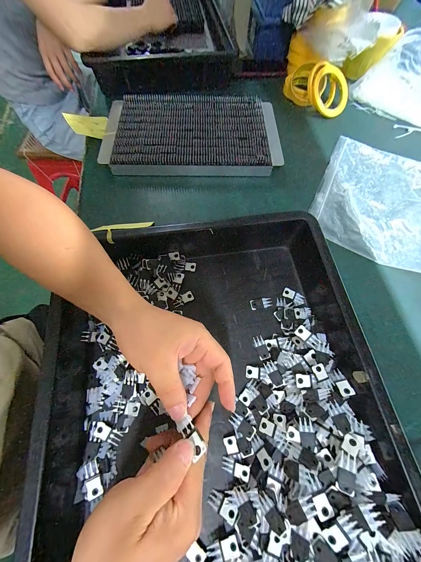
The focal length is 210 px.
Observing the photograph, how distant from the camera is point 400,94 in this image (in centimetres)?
58.6

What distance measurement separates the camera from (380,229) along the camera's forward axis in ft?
1.34

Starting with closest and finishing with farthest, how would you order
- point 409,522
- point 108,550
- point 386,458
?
point 108,550, point 409,522, point 386,458

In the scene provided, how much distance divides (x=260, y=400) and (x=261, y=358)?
0.177 feet

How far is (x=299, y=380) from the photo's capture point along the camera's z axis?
10.32 inches

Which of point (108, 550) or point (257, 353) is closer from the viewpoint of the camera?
point (108, 550)

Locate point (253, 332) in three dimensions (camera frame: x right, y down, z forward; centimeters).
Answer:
(6.6, 7.8, 31.8)

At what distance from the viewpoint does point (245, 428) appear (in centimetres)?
26.5

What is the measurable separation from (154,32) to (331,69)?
48.3 cm

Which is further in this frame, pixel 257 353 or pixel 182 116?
pixel 182 116

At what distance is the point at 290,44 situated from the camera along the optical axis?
58.3 centimetres

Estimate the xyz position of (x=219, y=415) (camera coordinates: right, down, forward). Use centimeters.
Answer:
(1.2, 17.8, 27.8)

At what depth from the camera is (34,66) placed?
1.932 ft

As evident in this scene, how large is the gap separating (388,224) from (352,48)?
0.46 metres

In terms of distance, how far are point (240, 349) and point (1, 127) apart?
2622 mm

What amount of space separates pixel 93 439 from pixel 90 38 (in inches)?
32.34

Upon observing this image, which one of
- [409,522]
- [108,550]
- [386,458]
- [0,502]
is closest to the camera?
[108,550]

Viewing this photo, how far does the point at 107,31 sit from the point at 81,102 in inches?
8.45

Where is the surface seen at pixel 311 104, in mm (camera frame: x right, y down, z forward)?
(269, -467, 557)

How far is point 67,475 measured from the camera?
244mm

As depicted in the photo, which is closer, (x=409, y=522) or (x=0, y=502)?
(x=409, y=522)

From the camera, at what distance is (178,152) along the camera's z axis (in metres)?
0.43

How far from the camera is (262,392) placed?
0.915ft
